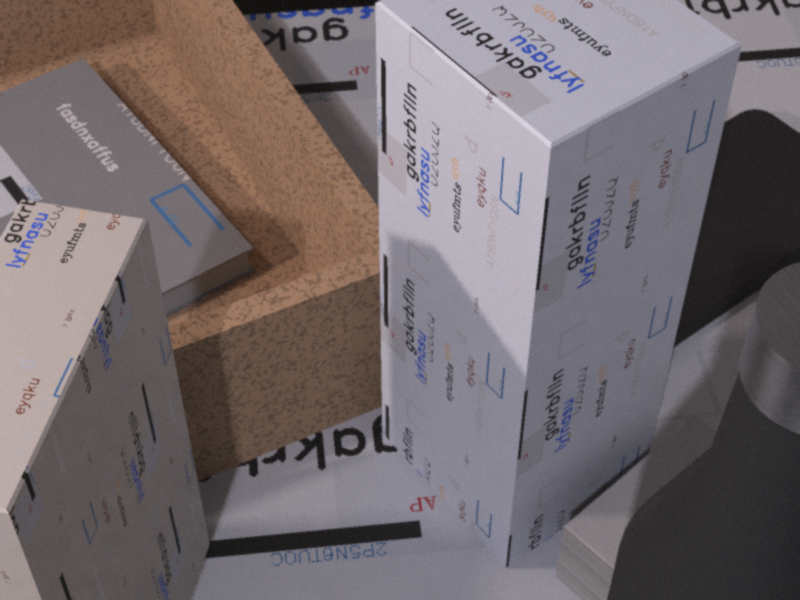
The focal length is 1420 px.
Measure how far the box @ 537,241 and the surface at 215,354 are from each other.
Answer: 144 millimetres
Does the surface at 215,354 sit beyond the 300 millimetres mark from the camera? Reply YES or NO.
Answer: YES
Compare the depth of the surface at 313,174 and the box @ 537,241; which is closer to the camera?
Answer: The box @ 537,241
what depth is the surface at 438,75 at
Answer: 370 millimetres
